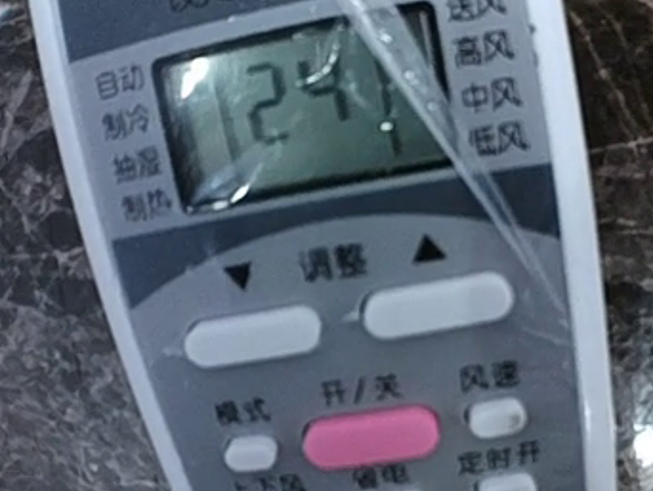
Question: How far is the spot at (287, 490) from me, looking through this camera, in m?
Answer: around 0.071 meters

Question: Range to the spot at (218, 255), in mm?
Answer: around 65 millimeters

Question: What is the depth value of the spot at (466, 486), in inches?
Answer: around 2.6 inches

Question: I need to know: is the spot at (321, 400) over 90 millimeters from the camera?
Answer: no

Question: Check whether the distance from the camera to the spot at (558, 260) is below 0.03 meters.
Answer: no

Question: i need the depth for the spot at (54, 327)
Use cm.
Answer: around 8.9 centimeters

